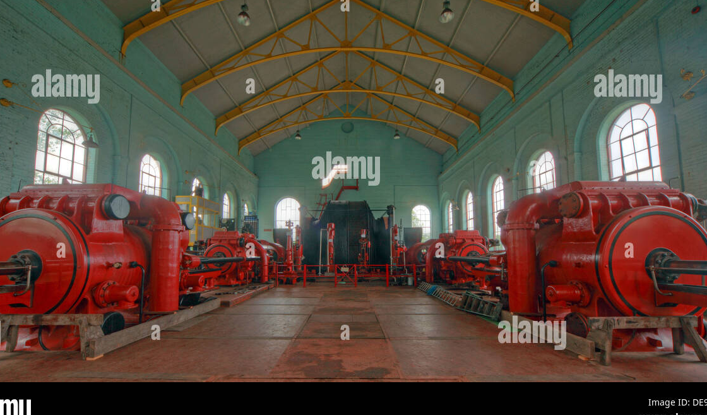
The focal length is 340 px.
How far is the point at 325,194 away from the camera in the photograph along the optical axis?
76.9 ft

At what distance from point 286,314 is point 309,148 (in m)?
19.2

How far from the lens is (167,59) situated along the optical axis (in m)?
12.4

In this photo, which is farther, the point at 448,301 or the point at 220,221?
the point at 220,221

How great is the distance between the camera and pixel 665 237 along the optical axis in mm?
3687

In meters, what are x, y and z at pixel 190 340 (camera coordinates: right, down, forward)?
(-2.11, 1.70, 4.40)

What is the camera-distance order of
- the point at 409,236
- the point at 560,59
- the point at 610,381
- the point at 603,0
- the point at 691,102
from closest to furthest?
the point at 610,381
the point at 691,102
the point at 603,0
the point at 560,59
the point at 409,236

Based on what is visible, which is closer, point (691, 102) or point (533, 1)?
point (691, 102)

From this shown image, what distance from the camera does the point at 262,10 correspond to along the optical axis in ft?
40.5

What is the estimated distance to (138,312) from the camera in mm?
5163

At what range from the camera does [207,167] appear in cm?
1666

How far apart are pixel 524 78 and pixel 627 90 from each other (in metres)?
4.91

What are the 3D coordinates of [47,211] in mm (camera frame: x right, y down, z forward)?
(-3216, 46, 3522)

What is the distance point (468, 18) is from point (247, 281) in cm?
1161

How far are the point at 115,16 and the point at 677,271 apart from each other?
13.7m

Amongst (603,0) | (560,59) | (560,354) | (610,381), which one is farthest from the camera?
(560,59)

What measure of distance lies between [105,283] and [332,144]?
21.2 metres

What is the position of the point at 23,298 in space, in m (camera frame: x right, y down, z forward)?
(-3.34, 0.92, 3.41)

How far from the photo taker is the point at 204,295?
830 cm

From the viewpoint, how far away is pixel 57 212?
3.57 metres

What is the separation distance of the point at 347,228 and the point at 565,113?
344 inches

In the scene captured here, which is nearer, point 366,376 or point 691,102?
point 366,376

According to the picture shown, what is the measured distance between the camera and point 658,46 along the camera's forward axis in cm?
748
